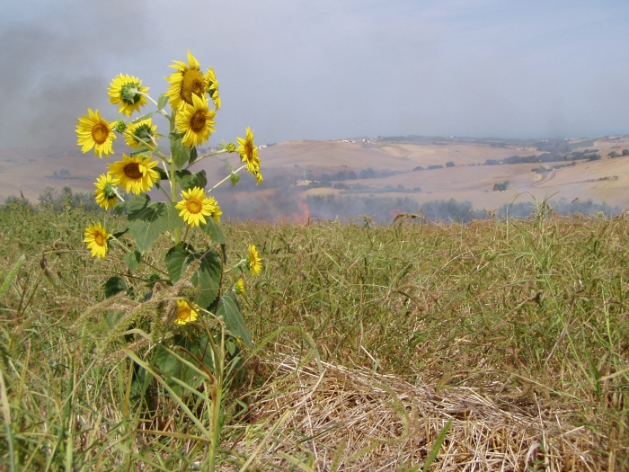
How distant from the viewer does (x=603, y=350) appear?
183 centimetres

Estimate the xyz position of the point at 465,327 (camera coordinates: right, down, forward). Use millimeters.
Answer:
(643, 389, 2092)

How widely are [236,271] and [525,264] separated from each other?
1.58 metres

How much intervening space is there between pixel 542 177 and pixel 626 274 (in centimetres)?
1334

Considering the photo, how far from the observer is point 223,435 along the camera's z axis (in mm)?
1509

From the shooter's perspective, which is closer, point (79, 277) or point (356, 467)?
point (356, 467)

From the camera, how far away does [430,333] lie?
86.3 inches

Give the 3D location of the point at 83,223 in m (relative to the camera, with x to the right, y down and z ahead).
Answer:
(-2.15, -0.12, 4.57)

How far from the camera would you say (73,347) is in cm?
162

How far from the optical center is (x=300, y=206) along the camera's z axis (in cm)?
1473

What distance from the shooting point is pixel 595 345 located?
1885mm

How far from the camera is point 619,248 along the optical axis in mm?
2662

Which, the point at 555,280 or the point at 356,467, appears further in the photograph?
the point at 555,280

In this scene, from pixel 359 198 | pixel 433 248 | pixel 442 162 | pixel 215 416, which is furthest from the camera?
pixel 442 162

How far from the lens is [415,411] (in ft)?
4.11

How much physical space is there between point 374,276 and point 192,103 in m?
1.32

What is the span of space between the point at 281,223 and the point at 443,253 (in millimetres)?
2427

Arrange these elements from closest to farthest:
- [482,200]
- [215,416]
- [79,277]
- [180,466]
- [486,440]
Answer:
[215,416] < [180,466] < [486,440] < [79,277] < [482,200]

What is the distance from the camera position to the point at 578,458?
1393 mm

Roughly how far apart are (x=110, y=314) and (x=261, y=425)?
2.14 feet

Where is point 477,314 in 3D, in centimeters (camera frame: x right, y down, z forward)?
(75, 36, 226)

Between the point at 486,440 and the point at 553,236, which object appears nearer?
the point at 486,440

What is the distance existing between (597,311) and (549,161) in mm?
16080
